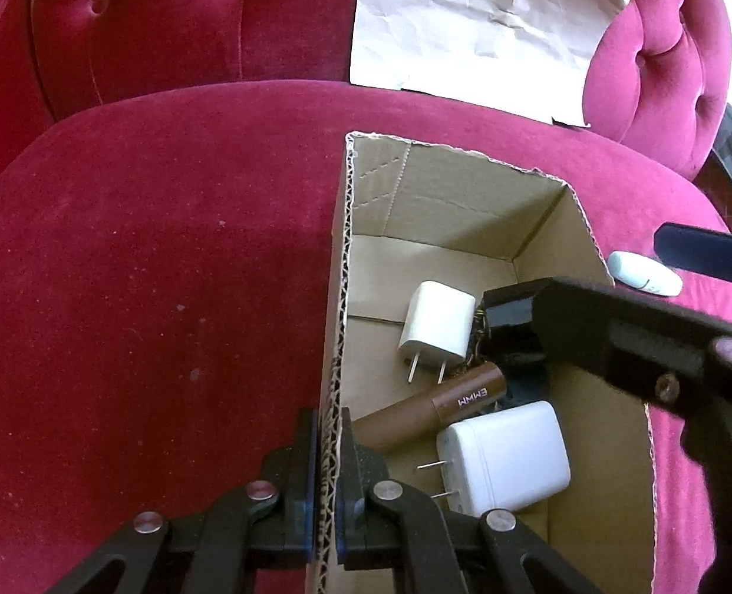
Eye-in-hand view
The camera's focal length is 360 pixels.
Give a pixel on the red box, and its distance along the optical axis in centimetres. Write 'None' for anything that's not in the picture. None
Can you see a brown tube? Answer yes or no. yes
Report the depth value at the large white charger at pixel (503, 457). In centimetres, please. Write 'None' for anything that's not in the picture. Somewhere near 12.4cm.
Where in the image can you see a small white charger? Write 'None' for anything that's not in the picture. (436, 322)
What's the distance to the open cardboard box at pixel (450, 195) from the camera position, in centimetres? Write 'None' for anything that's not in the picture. Depth: 17.9cm.
